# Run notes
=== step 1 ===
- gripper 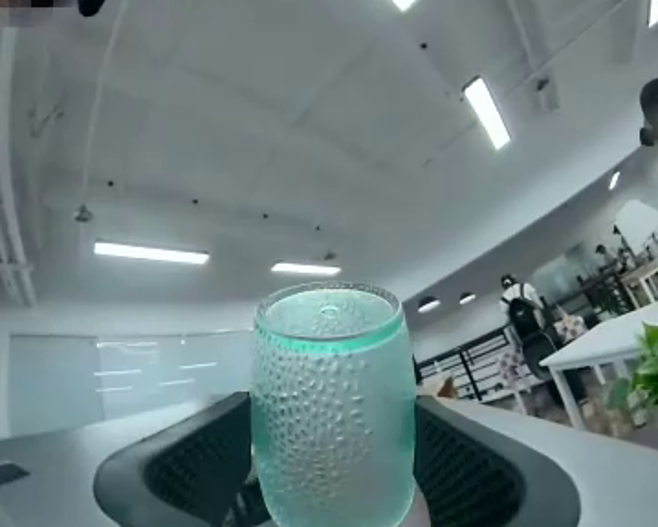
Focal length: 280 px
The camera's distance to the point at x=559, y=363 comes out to 4 ft.
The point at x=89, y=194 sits 9 ft from the camera.
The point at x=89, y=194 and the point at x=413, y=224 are 16 ft apart.
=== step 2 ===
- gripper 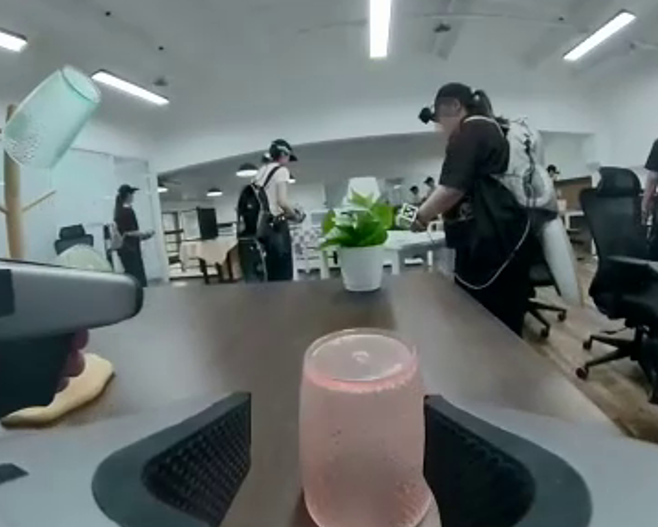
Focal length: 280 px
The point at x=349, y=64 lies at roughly 13 ft from the camera.
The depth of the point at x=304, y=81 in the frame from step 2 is 13 ft.
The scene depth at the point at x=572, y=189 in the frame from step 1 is 10 ft.
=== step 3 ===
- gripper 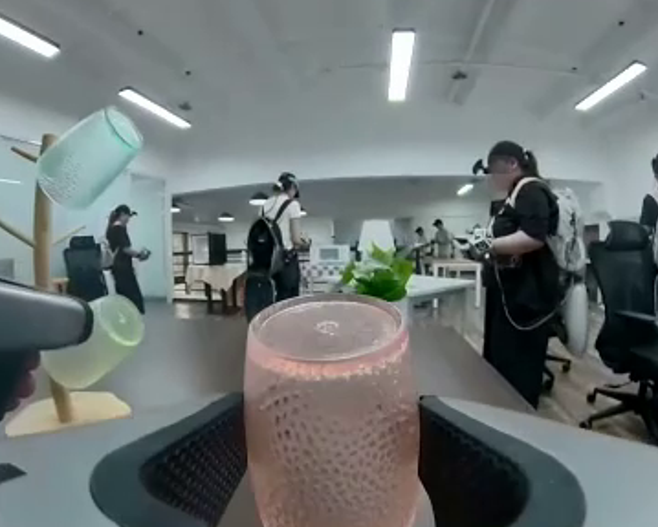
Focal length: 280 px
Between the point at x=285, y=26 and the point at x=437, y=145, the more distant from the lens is the point at x=437, y=145.
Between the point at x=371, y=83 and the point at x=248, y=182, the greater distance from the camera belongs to the point at x=248, y=182.
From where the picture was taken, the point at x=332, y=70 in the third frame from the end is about 8 ft away.
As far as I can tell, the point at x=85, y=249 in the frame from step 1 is 10 ft from the camera.
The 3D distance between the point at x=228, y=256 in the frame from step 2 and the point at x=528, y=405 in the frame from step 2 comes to 14 ft.
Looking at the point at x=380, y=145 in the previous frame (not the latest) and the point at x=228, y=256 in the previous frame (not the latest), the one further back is the point at x=380, y=145 in the previous frame (not the latest).
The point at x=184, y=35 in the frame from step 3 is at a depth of 9 ft.
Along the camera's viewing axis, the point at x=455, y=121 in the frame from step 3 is 13 ft out.
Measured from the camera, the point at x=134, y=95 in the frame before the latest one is 13 ft away.
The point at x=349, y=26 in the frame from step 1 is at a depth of 7 ft.
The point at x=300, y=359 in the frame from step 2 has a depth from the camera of 1 ft.
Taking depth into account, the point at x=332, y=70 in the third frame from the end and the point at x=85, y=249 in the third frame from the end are 12 ft apart.
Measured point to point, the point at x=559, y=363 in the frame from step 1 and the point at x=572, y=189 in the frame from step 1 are 11 ft apart.
